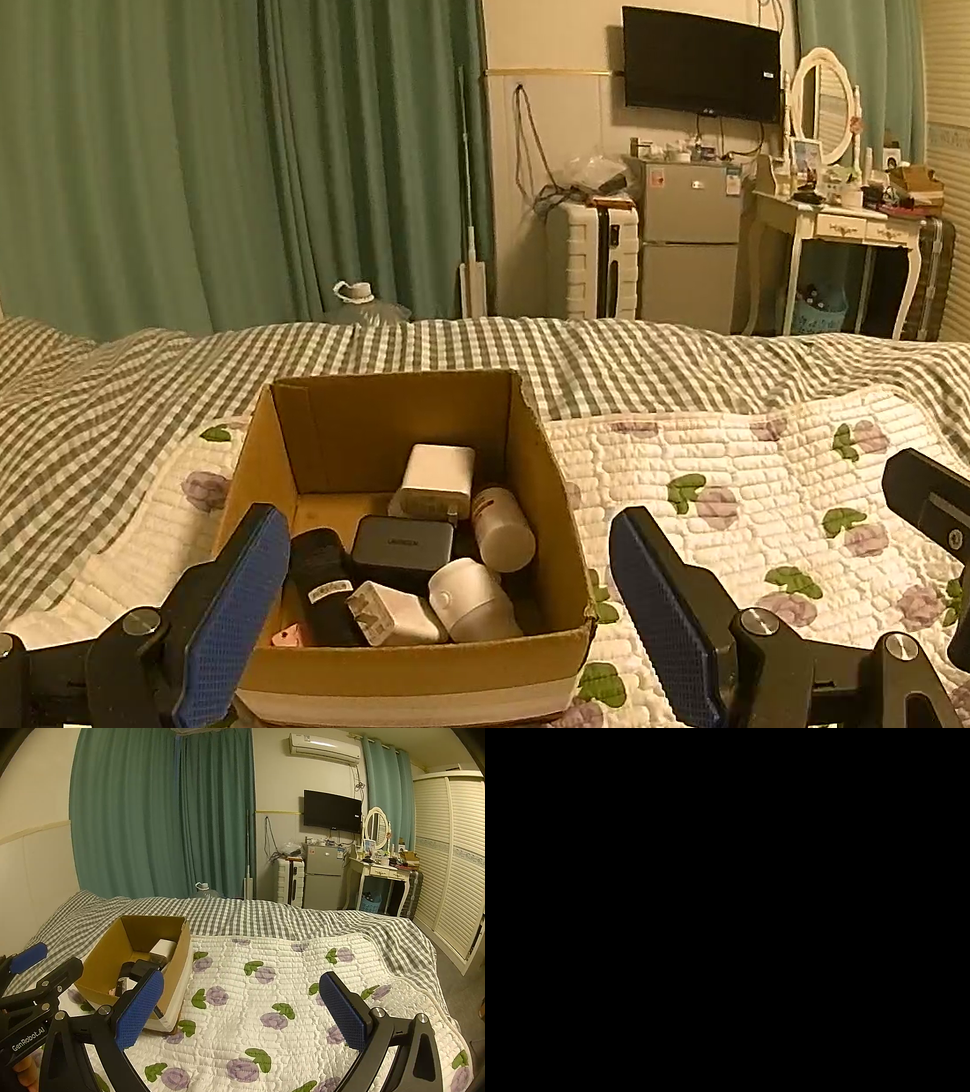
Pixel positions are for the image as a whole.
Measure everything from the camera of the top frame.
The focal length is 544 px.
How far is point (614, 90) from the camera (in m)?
1.90
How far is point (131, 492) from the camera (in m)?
0.38
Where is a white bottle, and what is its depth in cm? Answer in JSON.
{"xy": [504, 525], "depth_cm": 32.2}
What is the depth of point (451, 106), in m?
2.04
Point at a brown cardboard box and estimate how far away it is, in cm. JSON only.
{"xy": [414, 662], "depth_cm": 20.6}
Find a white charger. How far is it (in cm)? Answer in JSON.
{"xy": [435, 478], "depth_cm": 36.8}
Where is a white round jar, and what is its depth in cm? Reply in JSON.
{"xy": [472, 599], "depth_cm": 29.3}
